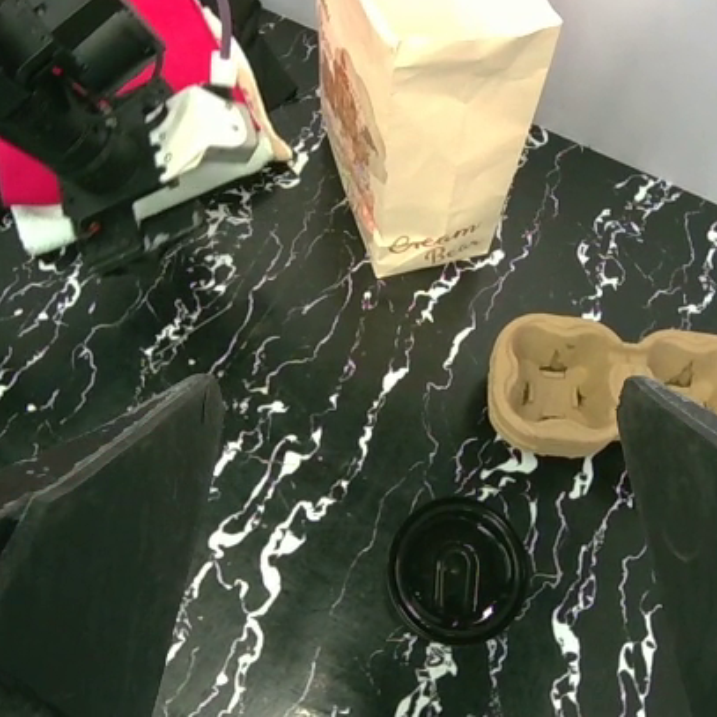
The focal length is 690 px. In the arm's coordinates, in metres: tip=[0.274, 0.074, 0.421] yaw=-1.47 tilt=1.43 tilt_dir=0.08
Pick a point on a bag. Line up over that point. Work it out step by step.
Bag: pixel (437, 20)
Going straight down, the gripper lands at: (354, 629)
Gap right in the picture ~ 0.028 m
Gap up in the picture ~ 0.309 m
Picture right, in the arm's axes = (cos(yaw), sin(yaw)) = (cos(-1.47), sin(-1.47)) = (0.101, -0.995)
Picture up, in the arm's axes = (-sin(yaw), cos(yaw)) = (0.995, 0.101)
Move = gap right * picture right + gap up * picture up = 0.028 * (0.101, -0.995) + 0.309 * (0.995, 0.101) = (0.310, 0.003) m
Goal = tip + move = (0.274, 0.074) + (0.310, 0.003) = (0.584, 0.077) m
Distance to move = sqrt(0.310**2 + 0.003**2) = 0.310 m
Lined up to begin with (within 0.02 m)? 0.310 >= 0.02, so no
